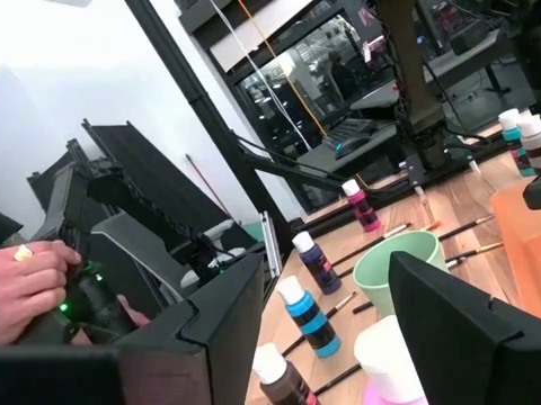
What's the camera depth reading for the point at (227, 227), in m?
2.0 meters
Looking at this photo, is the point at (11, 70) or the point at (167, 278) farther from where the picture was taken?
the point at (11, 70)
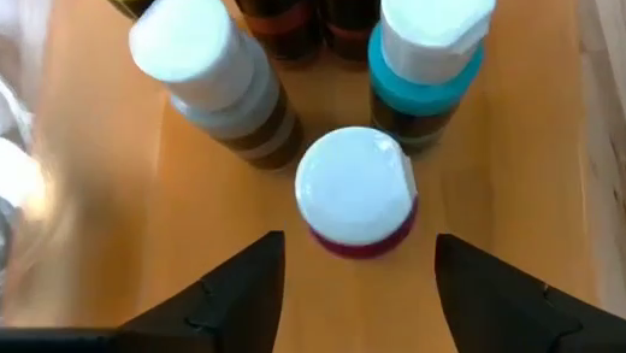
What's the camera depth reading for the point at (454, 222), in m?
0.2 meters
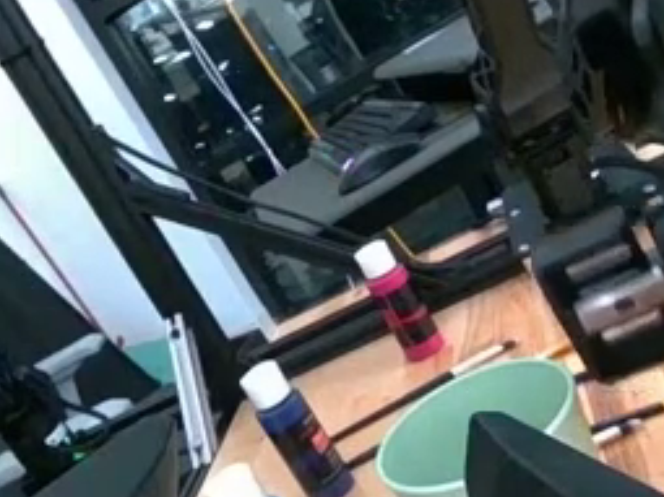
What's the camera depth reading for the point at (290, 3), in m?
3.6 meters
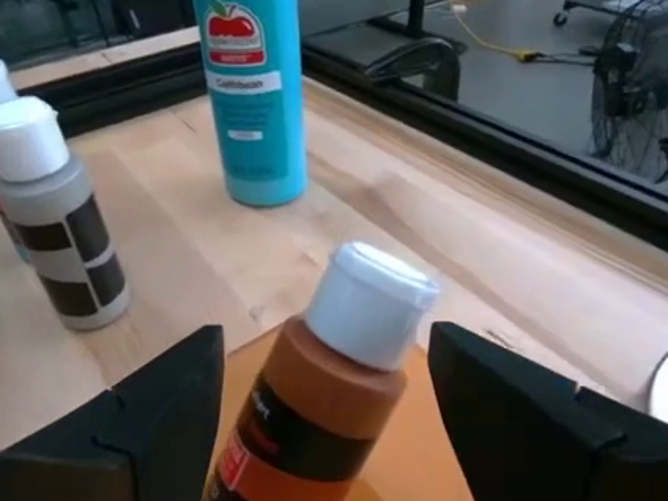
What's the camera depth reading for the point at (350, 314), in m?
0.1 meters
